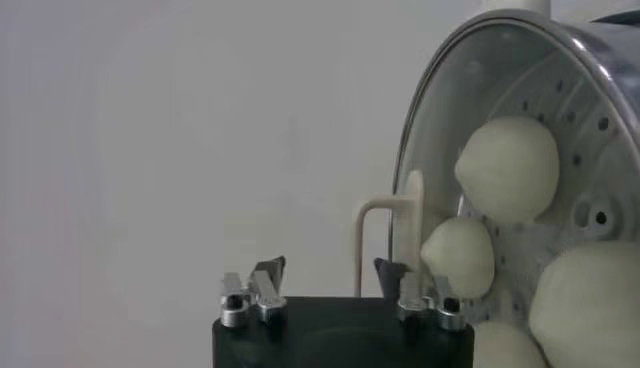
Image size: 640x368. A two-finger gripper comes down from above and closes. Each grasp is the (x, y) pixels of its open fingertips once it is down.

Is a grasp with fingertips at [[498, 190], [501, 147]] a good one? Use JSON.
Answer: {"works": false, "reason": "too_narrow"}

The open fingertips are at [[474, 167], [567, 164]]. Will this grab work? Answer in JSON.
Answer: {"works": true}

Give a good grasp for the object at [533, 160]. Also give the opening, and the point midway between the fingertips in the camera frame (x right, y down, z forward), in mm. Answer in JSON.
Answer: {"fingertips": [[498, 227], [504, 110]], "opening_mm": 85, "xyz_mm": [130, -11, 237]}

